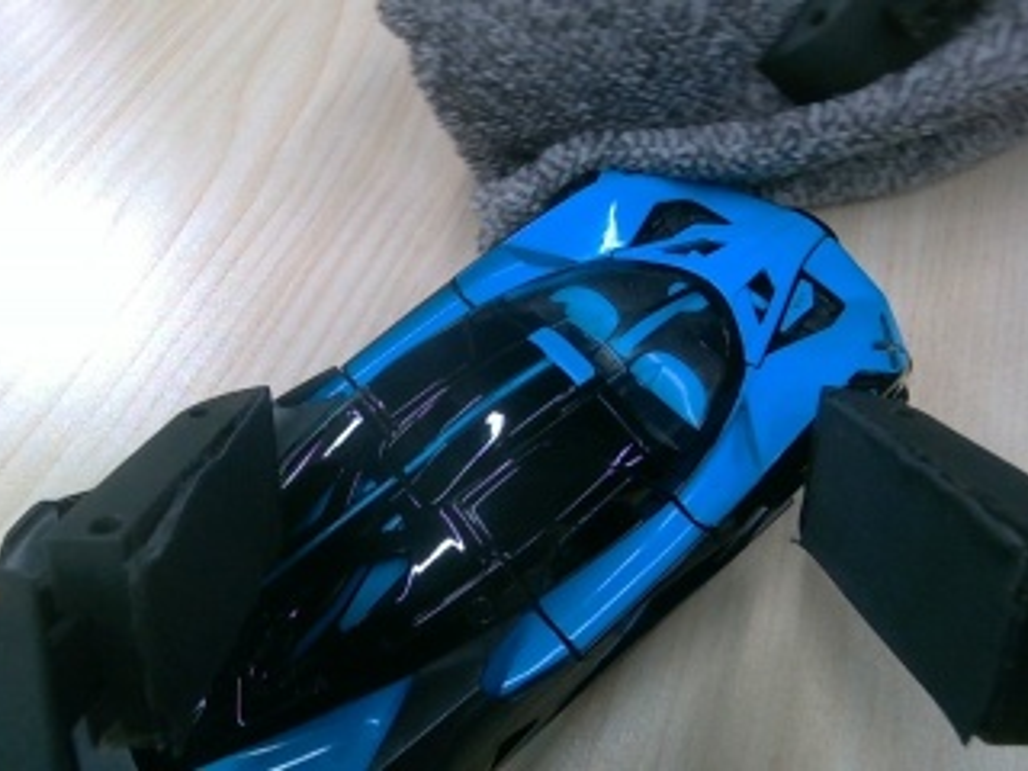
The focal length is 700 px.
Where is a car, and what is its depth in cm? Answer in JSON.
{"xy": [544, 457], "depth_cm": 9.4}
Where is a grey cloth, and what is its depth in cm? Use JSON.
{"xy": [573, 88], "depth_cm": 12.9}
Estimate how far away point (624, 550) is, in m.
0.096
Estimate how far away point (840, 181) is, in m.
0.145
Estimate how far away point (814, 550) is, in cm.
9.5
